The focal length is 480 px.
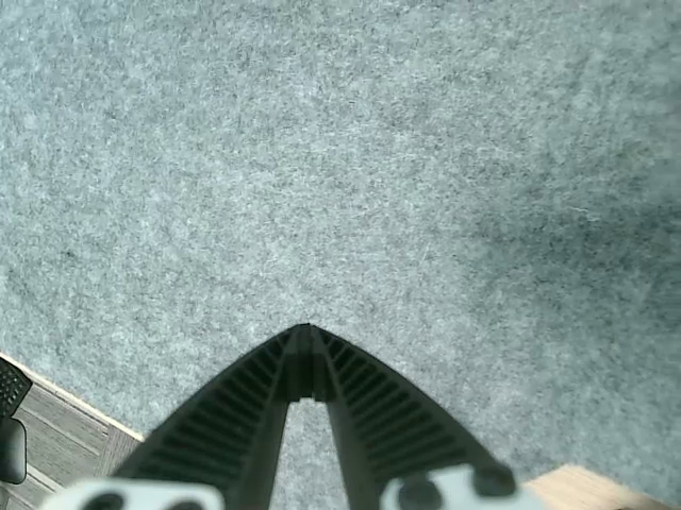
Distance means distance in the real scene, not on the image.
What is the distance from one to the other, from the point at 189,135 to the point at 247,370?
170 millimetres

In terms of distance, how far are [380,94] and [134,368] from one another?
19.3 centimetres

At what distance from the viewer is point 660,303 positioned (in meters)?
0.185

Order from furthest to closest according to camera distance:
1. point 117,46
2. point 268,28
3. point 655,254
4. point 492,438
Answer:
1. point 117,46
2. point 268,28
3. point 492,438
4. point 655,254

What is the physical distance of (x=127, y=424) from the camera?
26.7 centimetres

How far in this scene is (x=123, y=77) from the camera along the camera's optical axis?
0.837 ft

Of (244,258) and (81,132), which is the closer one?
(244,258)

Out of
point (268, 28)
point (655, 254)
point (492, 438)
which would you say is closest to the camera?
point (655, 254)

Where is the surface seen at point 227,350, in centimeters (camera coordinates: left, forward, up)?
(5.7, 24.5, -4.8)

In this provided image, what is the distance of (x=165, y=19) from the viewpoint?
24.6 centimetres

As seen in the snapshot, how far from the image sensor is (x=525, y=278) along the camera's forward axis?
20.0cm

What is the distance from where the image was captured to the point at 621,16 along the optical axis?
0.602ft

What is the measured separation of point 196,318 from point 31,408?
123.4 cm

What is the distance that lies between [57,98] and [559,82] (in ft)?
0.845

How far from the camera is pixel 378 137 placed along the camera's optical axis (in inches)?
8.48

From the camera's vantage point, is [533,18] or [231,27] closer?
[533,18]

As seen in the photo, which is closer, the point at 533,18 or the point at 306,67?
the point at 533,18

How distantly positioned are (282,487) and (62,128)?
22.8 centimetres

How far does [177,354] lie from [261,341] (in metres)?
0.050

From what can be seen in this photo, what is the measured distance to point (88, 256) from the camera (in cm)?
26.8

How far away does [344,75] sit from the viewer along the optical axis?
21.9cm

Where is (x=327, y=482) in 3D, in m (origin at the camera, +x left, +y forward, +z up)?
(0.006, 0.233, -0.110)

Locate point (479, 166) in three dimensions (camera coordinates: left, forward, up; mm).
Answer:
(-59, 203, 38)
